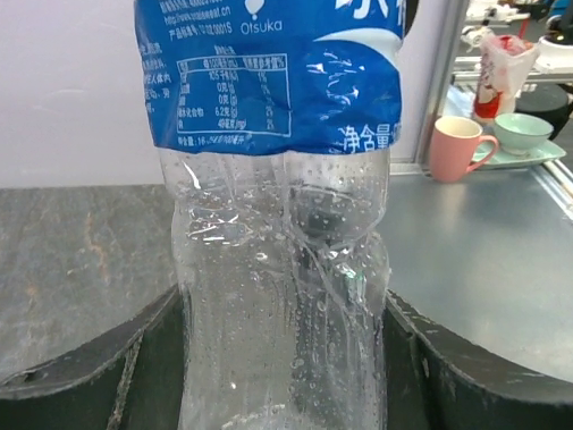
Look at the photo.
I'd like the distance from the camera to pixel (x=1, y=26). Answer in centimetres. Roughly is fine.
71 cm

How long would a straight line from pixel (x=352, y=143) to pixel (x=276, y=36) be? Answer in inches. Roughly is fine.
1 in

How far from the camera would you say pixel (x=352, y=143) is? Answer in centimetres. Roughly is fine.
10 cm

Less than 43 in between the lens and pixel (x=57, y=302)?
yes

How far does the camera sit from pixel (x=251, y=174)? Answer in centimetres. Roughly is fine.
11 cm

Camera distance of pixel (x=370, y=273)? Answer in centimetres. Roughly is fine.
12 cm

